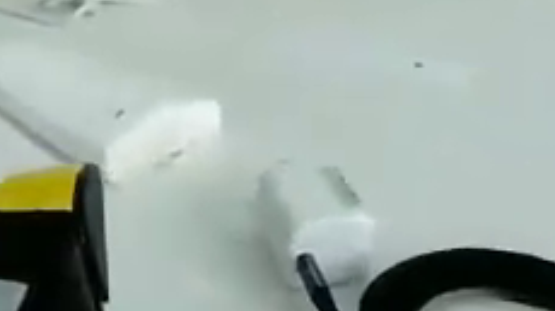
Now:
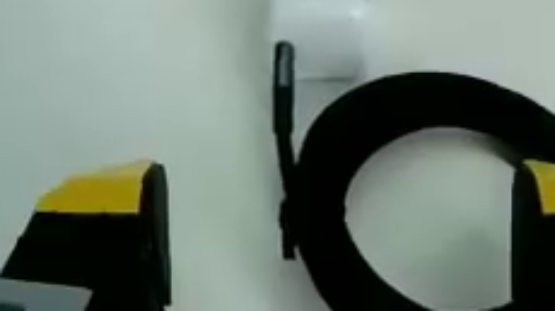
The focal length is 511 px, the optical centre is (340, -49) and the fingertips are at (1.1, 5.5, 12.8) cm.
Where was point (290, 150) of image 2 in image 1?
out of view
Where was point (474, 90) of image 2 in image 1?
[485, 257]
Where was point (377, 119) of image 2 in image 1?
[413, 288]
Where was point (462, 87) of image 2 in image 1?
[474, 257]
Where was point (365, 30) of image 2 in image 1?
[371, 234]
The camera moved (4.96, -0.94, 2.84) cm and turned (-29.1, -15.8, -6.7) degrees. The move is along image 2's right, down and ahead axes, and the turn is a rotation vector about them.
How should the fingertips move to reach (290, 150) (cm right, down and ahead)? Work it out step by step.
Match in image 1: out of view, so can't triangulate
Depth ≈ 13.6 cm
Right of the camera ≈ -1.4 cm
Down from the camera ≈ 5.6 cm
Offset = (right, down, depth) - fingertips = (-1.4, 5.6, 13.6) - (1.1, 5.5, 12.8) = (-2.5, 0.1, 0.8) cm
Would closing now pinch that exact spot? maybe
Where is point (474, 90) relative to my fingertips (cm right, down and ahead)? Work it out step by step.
Match in image 1: (485, 257)
Lens distortion: large, but it has little effect on this depth
With the camera's turn undone = (485, 257) rotated by (29.1, 15.8, 6.7) degrees = (596, 2)
Shift in x = 596 - 474 = 122 px
Pixels from centre = 596 - 340 = 256 px
Depth = (focal length · move right - pixels from centre · move ahead) / shift = (511 · 4.96 - 256 · 2.84) / 122 = (2534.56 - 727.04) / 122 = 1807.52 / 122 = 14.8 cm
Right of the camera ≈ 4.1 cm
Down from the camera ≈ 4.3 cm
Offset = (right, down, depth) - fingertips = (4.1, 4.3, 14.8) - (1.1, 5.5, 12.8) = (3.0, -1.2, 2.0) cm
Would closing now pinch that exact spot? no
